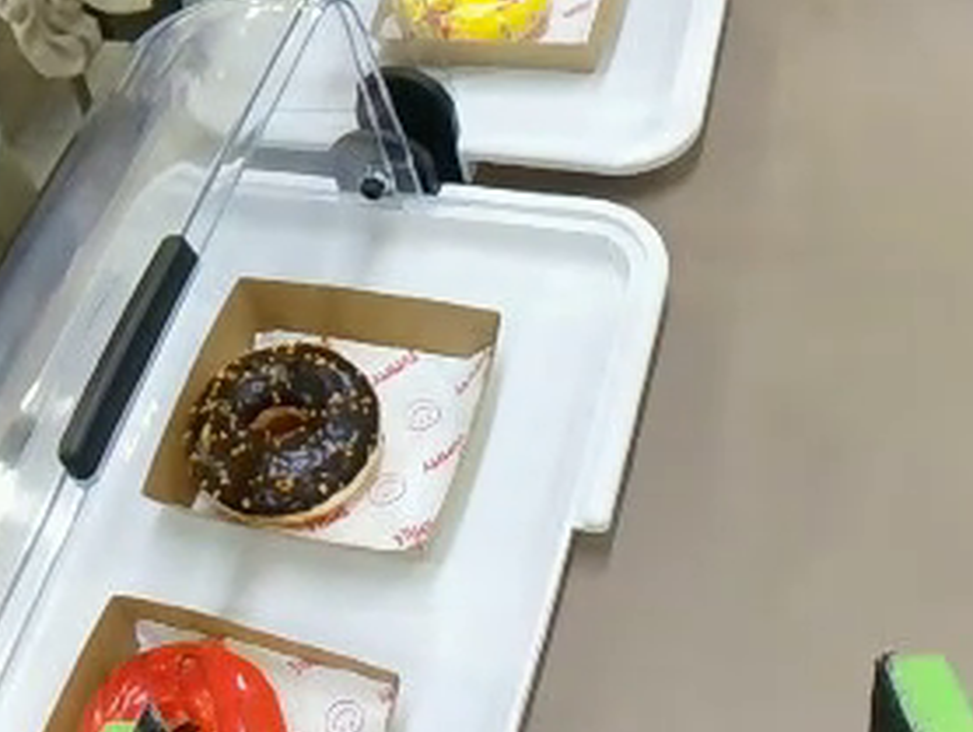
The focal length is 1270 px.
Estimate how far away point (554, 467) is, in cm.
57.1
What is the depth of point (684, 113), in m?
0.658
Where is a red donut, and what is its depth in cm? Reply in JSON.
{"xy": [208, 691], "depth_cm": 50.8}
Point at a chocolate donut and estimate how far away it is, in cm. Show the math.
Location: (285, 429)
Edges: (218, 500), (352, 367)
Span in pixels = sqrt((352 - 218)^2 + (500 - 367)^2) = 189 px
True span: about 8.9 cm
Depth = focal length * true span / span in pixels = 1270 * 8.9 / 189 = 59.8 cm
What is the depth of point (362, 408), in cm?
58.9
